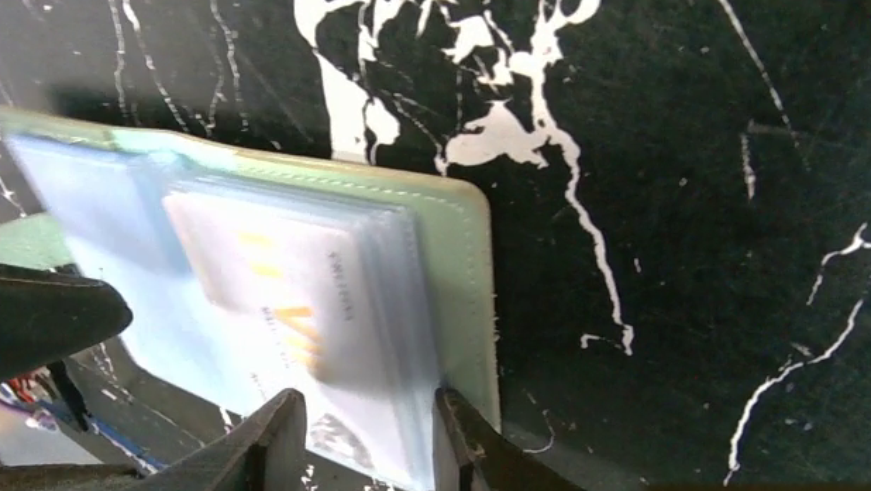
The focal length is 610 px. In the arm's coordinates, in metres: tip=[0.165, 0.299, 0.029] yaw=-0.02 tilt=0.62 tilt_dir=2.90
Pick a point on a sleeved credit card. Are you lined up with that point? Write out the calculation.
Sleeved credit card: pixel (292, 309)
Going straight down, the gripper lands at: (371, 394)
Error right in the image ~ -0.021 m
Error up in the image ~ 0.019 m
Image right, in the arm's axes = (cos(yaw), sin(yaw)) = (cos(-0.02), sin(-0.02)) = (1.000, -0.020)
Image up, in the arm's axes = (-sin(yaw), cos(yaw)) = (0.020, 1.000)
Move = error right * image right + error up * image up = -0.021 * (1.000, -0.020) + 0.019 * (0.020, 1.000) = (-0.021, 0.019) m
Goal = tip + move = (0.165, 0.299) + (-0.021, 0.019) = (0.144, 0.318) m
Distance to move = sqrt((-0.021)**2 + 0.019**2) = 0.028 m
Lined up (within 0.02 m)? 0.028 >= 0.02, so no
